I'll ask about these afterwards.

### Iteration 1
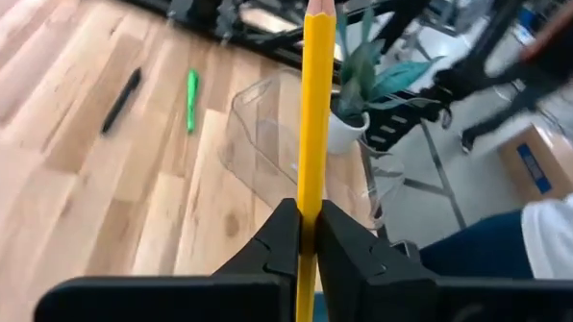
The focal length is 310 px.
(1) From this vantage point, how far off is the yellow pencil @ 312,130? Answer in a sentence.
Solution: The distance between the camera and the yellow pencil @ 312,130 comes out to 3.3 in.

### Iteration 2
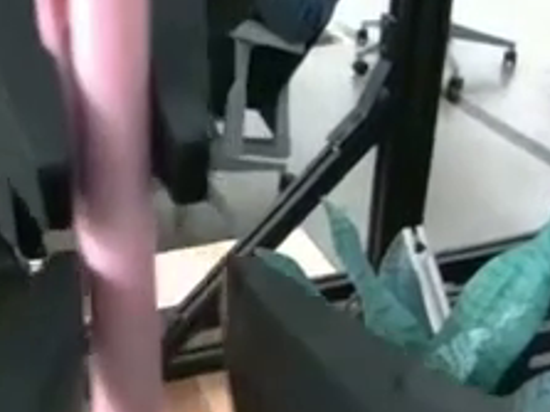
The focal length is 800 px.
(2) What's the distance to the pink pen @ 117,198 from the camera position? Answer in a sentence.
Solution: From the viewpoint of this photo, the pink pen @ 117,198 is 3.9 in away.
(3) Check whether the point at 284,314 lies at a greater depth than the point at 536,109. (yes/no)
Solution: no
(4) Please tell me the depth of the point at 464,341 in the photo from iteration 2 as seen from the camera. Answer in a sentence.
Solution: As far as I can tell, the point at 464,341 in the photo from iteration 2 is 20.7 in from the camera.
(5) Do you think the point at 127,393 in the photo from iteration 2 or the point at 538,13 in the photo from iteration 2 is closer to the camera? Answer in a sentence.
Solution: Between the point at 127,393 in the photo from iteration 2 and the point at 538,13 in the photo from iteration 2, the one that comes first in depth is the point at 127,393 in the photo from iteration 2.
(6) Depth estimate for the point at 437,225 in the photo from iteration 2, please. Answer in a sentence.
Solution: The point at 437,225 in the photo from iteration 2 has a depth from the camera of 102.1 in.
